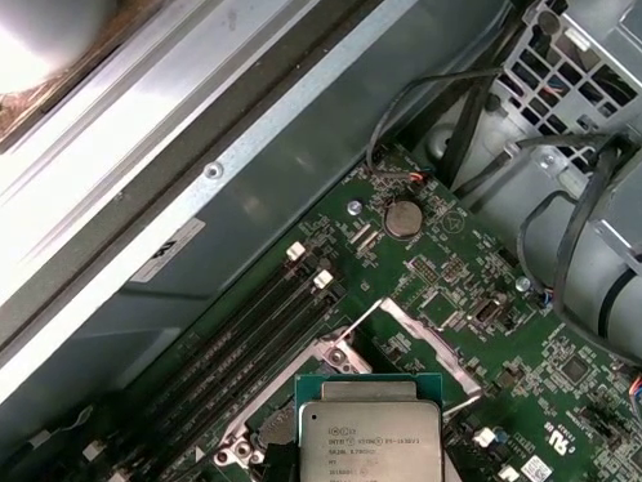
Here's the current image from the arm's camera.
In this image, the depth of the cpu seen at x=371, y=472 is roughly 0.146 meters.
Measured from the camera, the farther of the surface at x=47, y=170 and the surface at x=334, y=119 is the surface at x=47, y=170.
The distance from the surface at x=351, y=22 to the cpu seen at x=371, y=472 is 0.128 meters.
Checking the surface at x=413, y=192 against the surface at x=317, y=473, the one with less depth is the surface at x=317, y=473.
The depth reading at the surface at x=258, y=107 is 0.140 meters.
